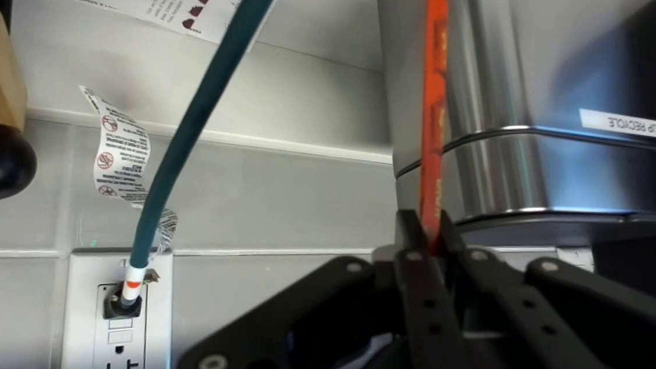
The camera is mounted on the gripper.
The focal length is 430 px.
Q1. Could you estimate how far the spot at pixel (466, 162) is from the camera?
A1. 24.3 centimetres

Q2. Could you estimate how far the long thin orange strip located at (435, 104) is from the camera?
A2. 16.2 centimetres

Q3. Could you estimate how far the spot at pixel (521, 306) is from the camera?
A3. 9.4 centimetres

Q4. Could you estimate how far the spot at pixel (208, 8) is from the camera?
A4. 35.8 centimetres

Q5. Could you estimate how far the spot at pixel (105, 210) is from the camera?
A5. 32.8 centimetres

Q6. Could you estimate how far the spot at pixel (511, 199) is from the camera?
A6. 22.6 centimetres

